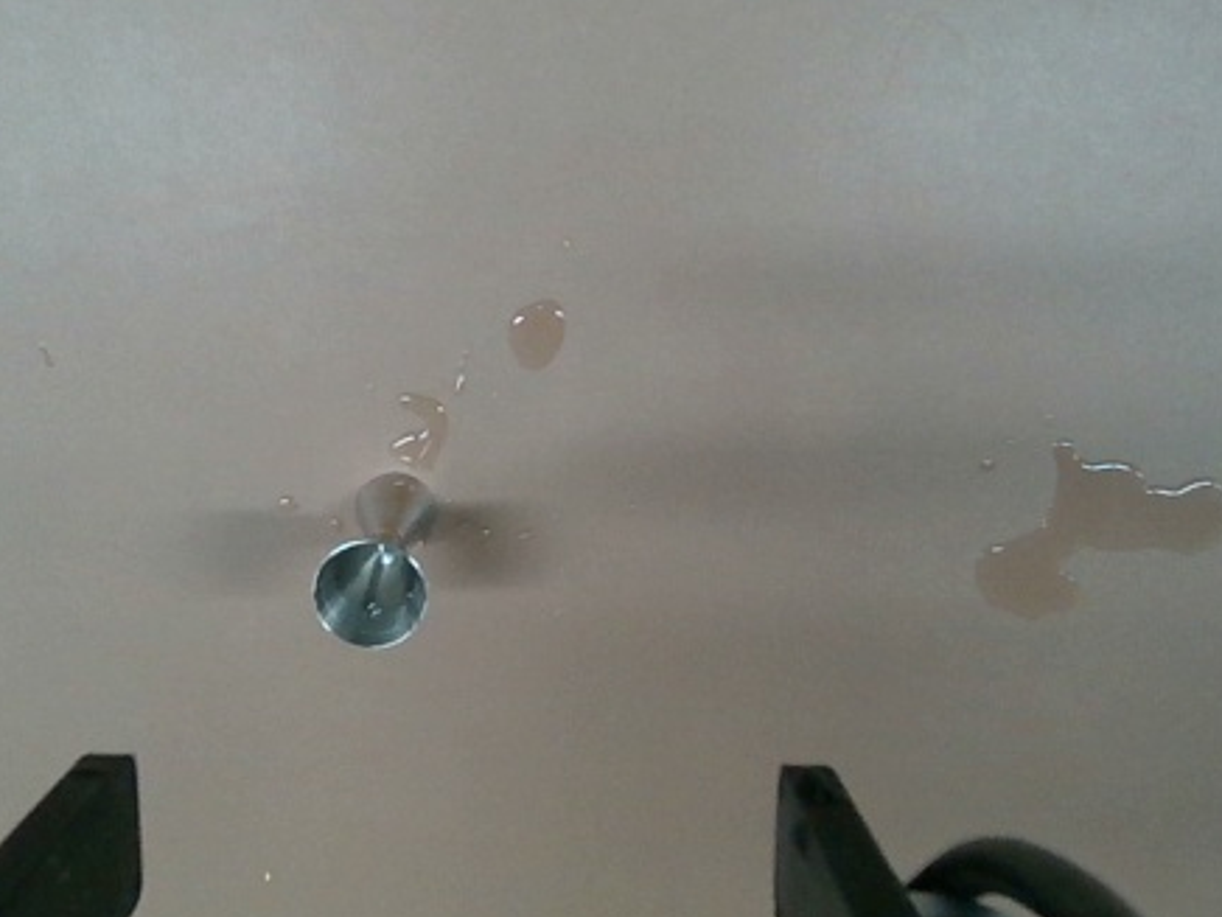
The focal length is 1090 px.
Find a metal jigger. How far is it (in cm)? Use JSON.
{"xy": [371, 579], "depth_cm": 46.5}
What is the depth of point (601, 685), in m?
0.591
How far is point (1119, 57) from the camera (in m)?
0.532
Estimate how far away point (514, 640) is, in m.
0.584
